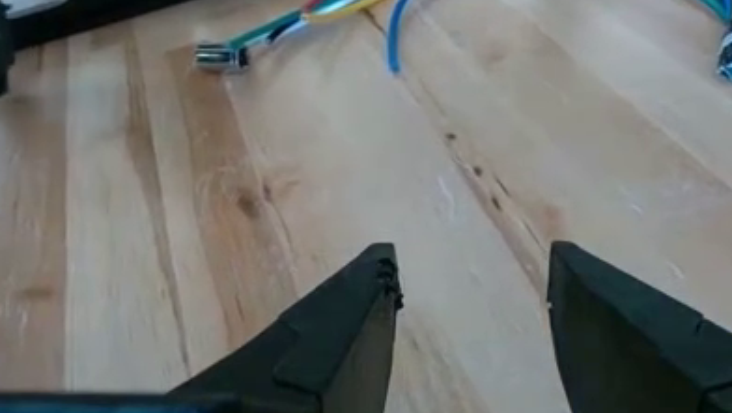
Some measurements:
Depth estimate for the point at (493, 142), please.
(a) 715 mm
(b) 1147 mm
(c) 278 mm
(d) 446 mm
(c)
Depth to the point at (271, 283), please.
(a) 119 mm
(b) 58 mm
(c) 28 mm
(d) 245 mm
(d)
How far do you reckon the point at (271, 283) is from the point at (493, 142)?
(a) 68 mm
(b) 118 mm
(b)
The point at (540, 79) and the point at (254, 275): which is further from the camera?
(a) the point at (254, 275)
(b) the point at (540, 79)
(b)
Along the optical axis, what's the offset from the point at (676, 284) to the point at (419, 221)?
(a) 89 mm
(b) 21 mm
(c) 185 mm
(d) 43 mm
(d)
If you measured straight from the point at (254, 275) to the point at (419, 221) with a ruler, what would you get?
(a) 140 mm
(b) 70 mm
(b)
What's the distance to the point at (71, 268) from the camera position?
(a) 589 mm
(b) 123 mm
(c) 269 mm
(c)
